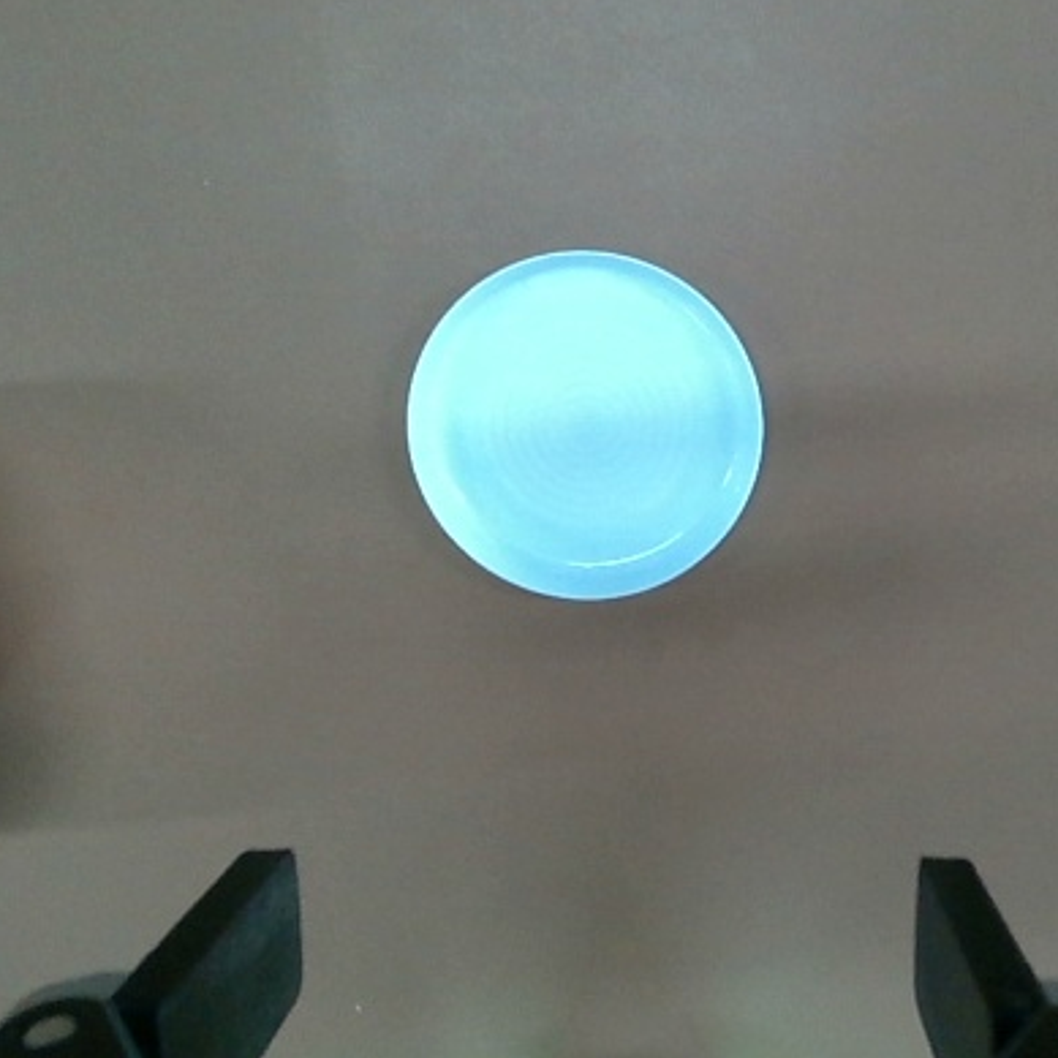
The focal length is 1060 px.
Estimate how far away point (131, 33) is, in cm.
50.7
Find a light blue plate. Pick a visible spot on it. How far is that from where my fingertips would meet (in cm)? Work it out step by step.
Where the fingertips would meet: at (620, 882), depth ≈ 16.4 cm
Light blue plate: at (583, 425), depth ≈ 55.8 cm
Forward = object depth - fingertip depth = 55.8 - 16.4 = 39.4 cm
Right of the fingertips ≈ -4.5 cm
Down from the fingertips ≈ -9.9 cm
Straight-line distance = √(forward² + right² + down²) = √(39.4² + (-4.5)² + (-9.9)²) = 40.9 cm
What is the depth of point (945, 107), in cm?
52.9
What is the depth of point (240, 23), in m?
0.507
